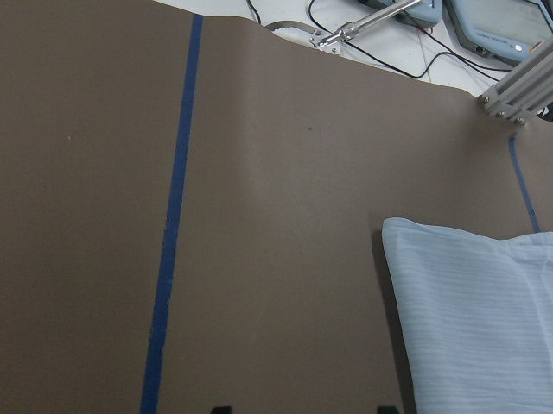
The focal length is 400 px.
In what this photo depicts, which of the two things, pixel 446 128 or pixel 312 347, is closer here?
pixel 312 347

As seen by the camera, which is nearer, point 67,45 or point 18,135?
point 18,135

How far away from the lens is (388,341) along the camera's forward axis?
0.324 metres

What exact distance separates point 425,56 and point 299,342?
614mm

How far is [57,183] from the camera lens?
28.7cm

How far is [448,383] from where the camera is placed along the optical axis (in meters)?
0.320

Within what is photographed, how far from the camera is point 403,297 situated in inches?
13.59

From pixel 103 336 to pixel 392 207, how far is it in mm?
273

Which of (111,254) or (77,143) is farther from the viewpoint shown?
(77,143)

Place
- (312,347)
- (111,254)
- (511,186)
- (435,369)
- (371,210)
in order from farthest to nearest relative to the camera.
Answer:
1. (511,186)
2. (371,210)
3. (435,369)
4. (312,347)
5. (111,254)

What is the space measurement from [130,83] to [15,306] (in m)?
0.200

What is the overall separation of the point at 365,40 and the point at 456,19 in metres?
0.249

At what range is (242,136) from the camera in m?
0.364

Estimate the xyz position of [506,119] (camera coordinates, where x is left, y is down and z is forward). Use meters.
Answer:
(-0.297, -0.117, 0.519)

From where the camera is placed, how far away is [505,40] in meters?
0.789

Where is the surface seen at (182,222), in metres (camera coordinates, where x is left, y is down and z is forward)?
(0.072, 0.010, 0.308)

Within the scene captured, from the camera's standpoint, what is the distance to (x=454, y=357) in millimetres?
335

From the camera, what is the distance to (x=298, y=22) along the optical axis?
60.5cm

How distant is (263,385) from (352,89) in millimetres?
321

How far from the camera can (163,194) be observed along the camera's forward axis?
31.2 centimetres

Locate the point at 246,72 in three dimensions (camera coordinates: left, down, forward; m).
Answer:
(0.030, -0.137, 0.401)

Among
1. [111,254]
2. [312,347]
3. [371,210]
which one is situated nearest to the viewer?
[111,254]

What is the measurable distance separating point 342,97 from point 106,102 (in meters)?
0.238
